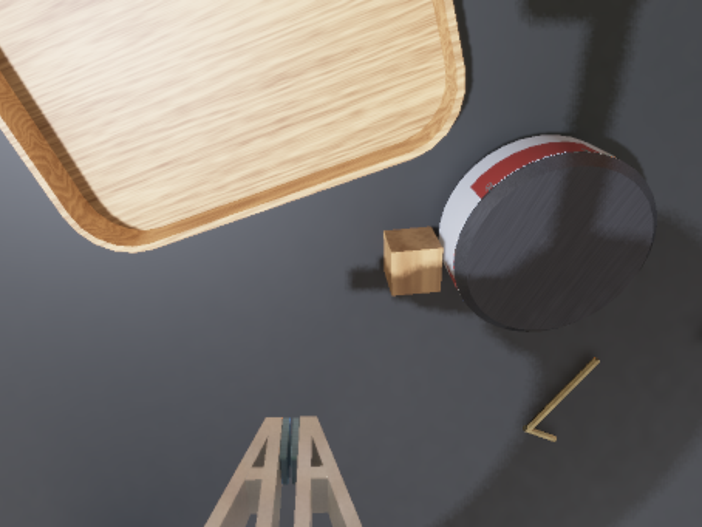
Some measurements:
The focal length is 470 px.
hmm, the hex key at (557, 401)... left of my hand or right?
right
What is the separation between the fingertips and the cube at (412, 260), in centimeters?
9.9
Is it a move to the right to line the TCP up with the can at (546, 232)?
Yes
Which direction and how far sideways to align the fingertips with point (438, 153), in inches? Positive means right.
2.4
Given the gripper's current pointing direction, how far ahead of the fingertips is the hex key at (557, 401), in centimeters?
10.7
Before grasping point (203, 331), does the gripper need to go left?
Yes
